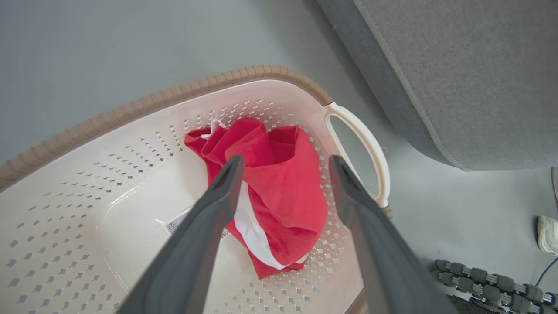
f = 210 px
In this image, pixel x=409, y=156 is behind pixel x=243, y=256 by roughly 6 in.
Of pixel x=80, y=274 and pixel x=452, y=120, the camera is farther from pixel x=452, y=120.
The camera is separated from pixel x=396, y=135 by 16 in.
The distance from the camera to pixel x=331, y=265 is 8 in.
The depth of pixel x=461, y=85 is 9 in.
